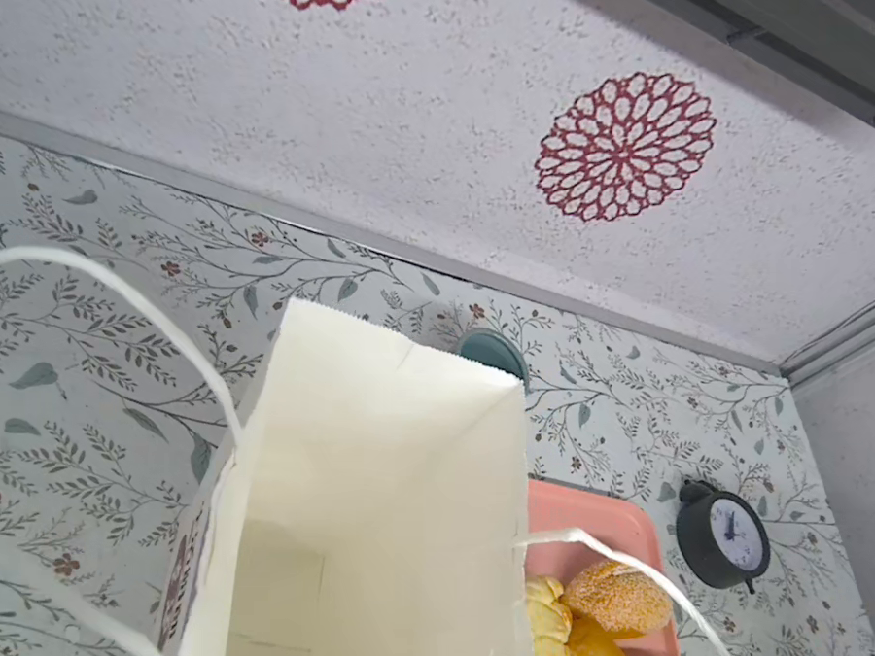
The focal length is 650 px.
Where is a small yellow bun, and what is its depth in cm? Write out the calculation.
Position in the image: (609, 594)
Edges: (578, 573), (662, 626)
Span in the image = sqrt((662 - 578)^2 + (626 - 573)^2) = 99 px
True span: about 8.1 cm
Distance = focal length * true span / span in the image = 650 * 8.1 / 99 = 53.2 cm
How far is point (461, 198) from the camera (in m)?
0.697
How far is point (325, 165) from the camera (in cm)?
65.5
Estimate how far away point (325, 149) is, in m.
0.638
